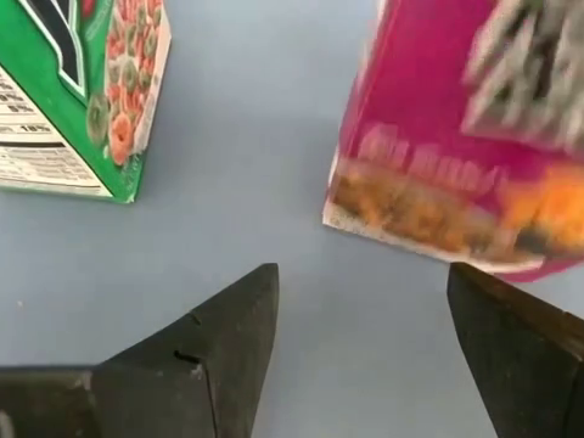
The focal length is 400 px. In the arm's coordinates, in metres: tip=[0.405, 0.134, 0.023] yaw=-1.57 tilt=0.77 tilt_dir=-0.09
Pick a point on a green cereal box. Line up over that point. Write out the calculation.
Green cereal box: at (59, 60)
Where the gripper would land: (361, 305)
Offset right in the image ≈ -0.070 m
Offset up in the image ≈ 0.036 m
Image right, in the arm's axes = (cos(yaw), sin(yaw)) = (cos(-1.57), sin(-1.57)) = (0.001, -1.000)
Image up, in the arm's axes = (-sin(yaw), cos(yaw)) = (1.000, 0.001)
Move = offset right × image right + offset up × image up = -0.070 × (0.001, -1.000) + 0.036 × (1.000, 0.001) = (0.036, 0.070) m
New position = tip + move = (0.405, 0.134) + (0.036, 0.070) = (0.441, 0.204) m
Length of the move = √(0.036² + 0.070²) = 0.079 m
Lined up already (within 0.02 m)? 0.079 ≥ 0.02, so no
